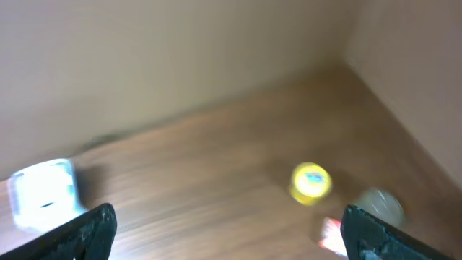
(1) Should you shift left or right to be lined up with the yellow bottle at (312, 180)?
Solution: Right
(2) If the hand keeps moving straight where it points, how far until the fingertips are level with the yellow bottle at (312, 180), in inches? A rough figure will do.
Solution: Roughly 11 inches
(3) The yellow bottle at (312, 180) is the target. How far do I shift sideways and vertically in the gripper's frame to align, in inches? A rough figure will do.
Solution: Right 6 inches; down 7 inches
